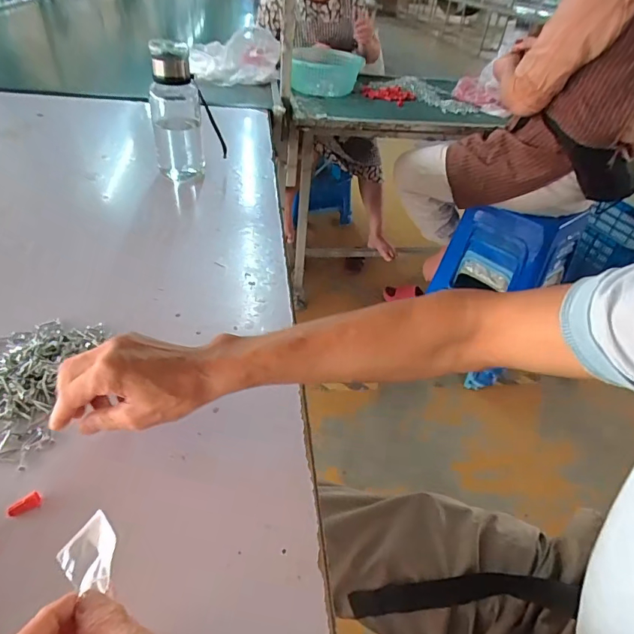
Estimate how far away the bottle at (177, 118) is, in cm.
79.6
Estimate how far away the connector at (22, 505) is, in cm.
34.4
